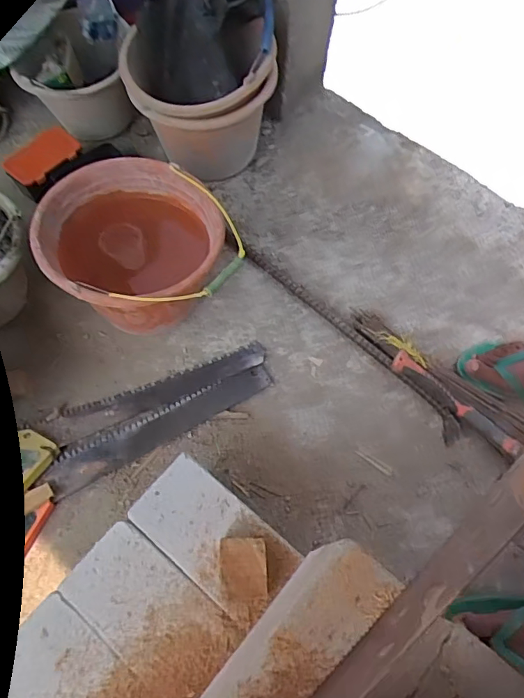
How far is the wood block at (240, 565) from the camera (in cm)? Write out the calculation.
Edges: (243, 537), (243, 601)
Physical size ≈ 6.9 cm
Apparent size = 601 - 537 = 64 px
Focal length ≈ 500 px
Distance = focal length · physical size / apparent size = 500 · 6.9 / 64 = 53.9 cm
